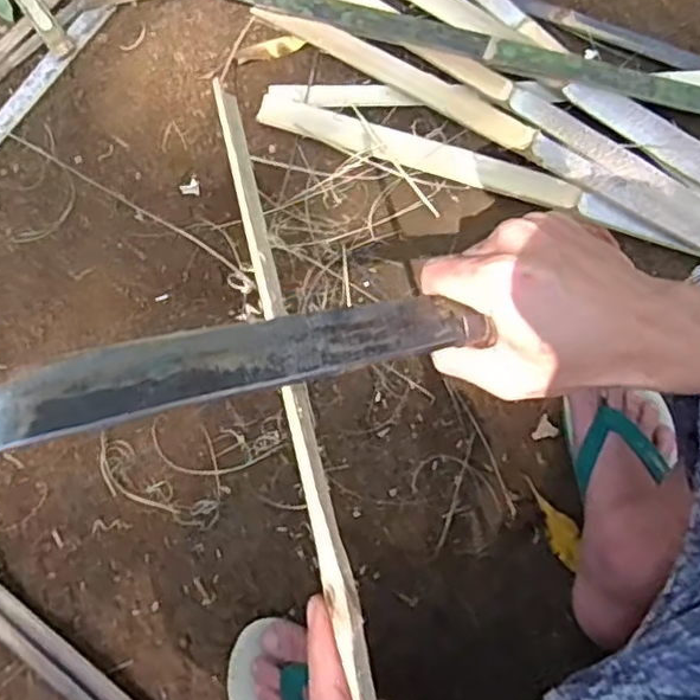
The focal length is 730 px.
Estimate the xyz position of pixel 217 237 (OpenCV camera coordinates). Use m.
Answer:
(-0.156, -0.137, 0.845)

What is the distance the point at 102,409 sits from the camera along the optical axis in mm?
294

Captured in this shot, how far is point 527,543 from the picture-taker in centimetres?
75.8

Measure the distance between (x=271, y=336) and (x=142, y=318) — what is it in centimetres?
53.8

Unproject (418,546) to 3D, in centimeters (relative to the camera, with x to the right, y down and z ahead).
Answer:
(6.7, 18.2, 76.4)

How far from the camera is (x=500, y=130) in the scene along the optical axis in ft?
2.646

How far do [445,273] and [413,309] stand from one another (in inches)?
0.96

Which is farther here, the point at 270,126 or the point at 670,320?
the point at 270,126

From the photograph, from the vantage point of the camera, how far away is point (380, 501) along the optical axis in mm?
775

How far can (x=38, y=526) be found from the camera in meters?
0.803

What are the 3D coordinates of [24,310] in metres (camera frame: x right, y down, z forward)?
(-0.370, -0.052, 0.837)

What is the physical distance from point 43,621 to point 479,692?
16.77 inches

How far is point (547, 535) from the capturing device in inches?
29.66

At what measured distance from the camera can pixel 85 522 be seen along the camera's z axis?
0.801m

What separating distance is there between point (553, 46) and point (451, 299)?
571mm

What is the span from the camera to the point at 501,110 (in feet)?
2.653

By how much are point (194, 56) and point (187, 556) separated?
564mm

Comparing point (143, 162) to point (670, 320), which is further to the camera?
point (143, 162)

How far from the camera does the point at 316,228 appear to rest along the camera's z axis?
829 millimetres

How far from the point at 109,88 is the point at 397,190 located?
377 mm
